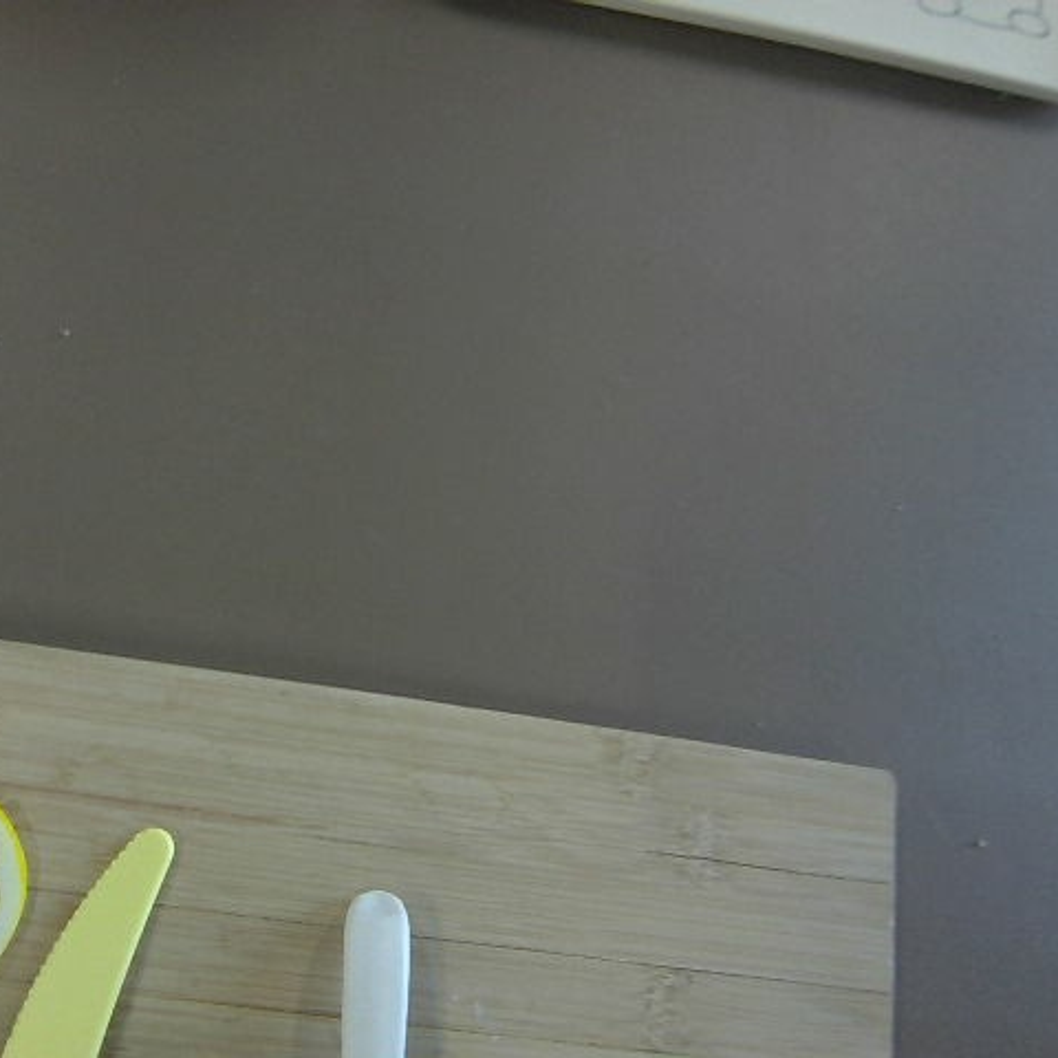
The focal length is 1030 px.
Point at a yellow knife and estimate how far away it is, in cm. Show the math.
Position in the image: (62, 1019)
Endpoints: (63, 934), (129, 965)
Size in the image = √((129 − 63)² + (965 − 934)²) = 73 px
True size ≈ 1.9 cm
Depth = focal length × true size / size in the image = 1030 × 1.9 / 73 = 26.8 cm
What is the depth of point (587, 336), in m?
0.348
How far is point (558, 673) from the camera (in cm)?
31.9
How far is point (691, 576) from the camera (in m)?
0.334
